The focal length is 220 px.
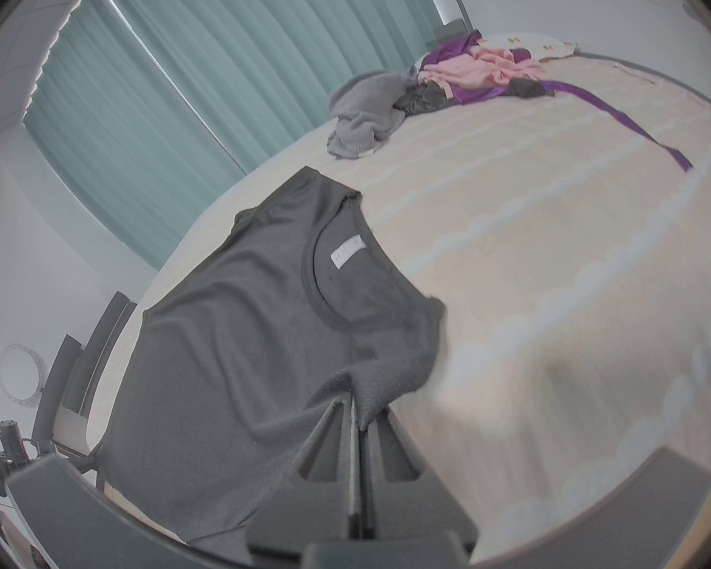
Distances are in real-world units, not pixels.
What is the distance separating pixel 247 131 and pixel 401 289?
1708 mm

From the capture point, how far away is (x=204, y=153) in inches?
50.19

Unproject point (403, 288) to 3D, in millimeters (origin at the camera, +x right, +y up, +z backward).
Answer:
(31, -3, -141)

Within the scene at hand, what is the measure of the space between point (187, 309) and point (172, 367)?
0.10 metres

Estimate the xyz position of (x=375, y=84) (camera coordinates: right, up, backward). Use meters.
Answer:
(0.037, 0.372, -0.321)

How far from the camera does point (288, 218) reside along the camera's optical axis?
291 millimetres

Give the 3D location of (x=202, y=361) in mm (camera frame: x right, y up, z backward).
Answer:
(-163, -82, -197)

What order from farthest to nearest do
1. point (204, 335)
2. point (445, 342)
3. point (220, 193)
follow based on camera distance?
point (220, 193)
point (204, 335)
point (445, 342)

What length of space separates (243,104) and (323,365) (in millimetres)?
1729

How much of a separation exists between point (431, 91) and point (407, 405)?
527 mm

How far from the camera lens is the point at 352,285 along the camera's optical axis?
164mm

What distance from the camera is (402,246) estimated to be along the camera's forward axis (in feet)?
0.55

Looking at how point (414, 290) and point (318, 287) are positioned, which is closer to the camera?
point (414, 290)

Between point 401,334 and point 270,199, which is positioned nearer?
point 401,334

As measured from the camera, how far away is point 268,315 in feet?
0.62

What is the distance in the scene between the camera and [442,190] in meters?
0.19

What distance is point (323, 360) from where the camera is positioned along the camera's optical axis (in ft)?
0.44

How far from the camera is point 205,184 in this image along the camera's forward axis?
56.85 inches

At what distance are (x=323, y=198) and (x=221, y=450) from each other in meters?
0.28

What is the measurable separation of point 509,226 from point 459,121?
26.0 centimetres

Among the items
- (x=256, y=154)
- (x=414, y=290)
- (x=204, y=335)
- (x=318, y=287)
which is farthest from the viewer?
(x=256, y=154)

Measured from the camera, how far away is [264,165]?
961 millimetres

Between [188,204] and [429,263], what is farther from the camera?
[188,204]
